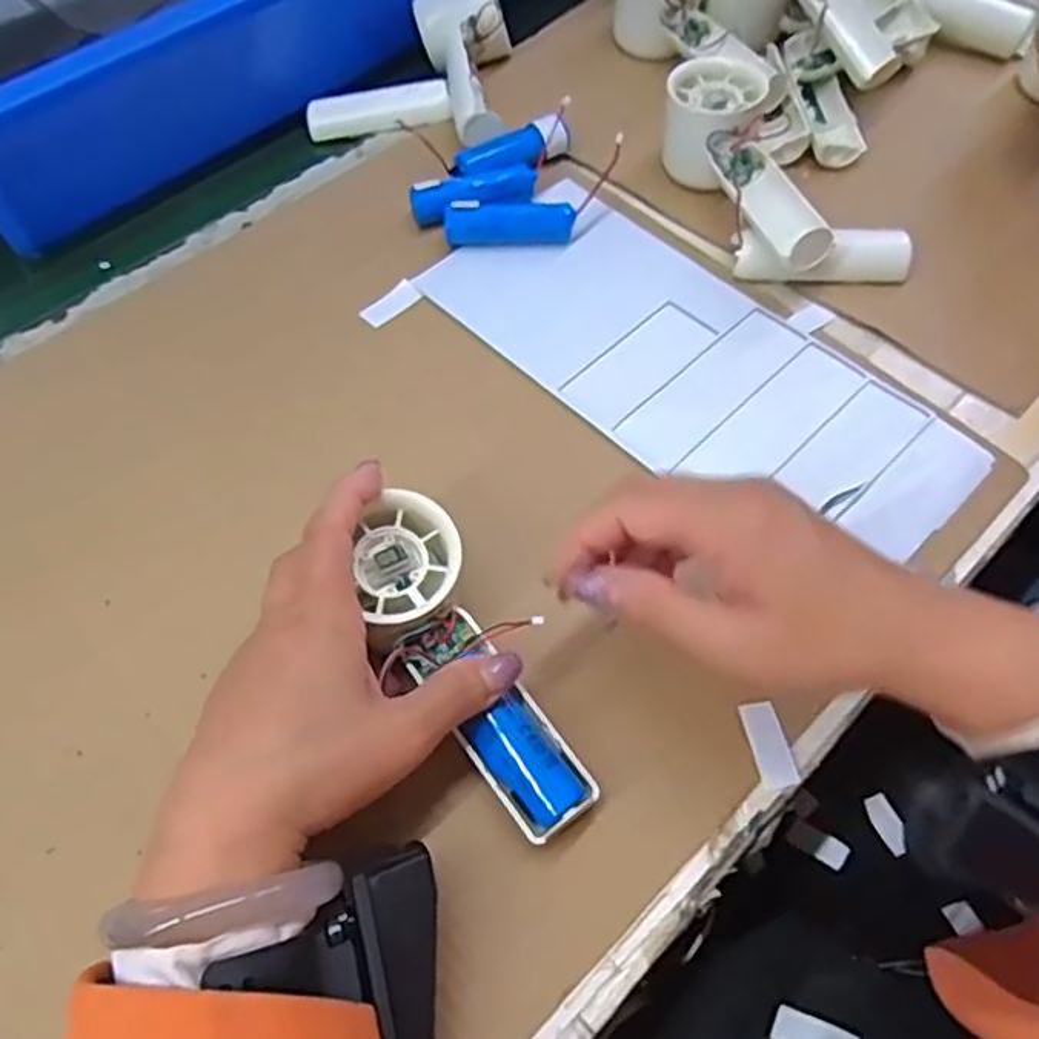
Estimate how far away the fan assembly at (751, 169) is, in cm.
49.4
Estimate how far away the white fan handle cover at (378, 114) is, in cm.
56.5
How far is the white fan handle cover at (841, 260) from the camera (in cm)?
48.4
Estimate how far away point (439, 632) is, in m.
0.336
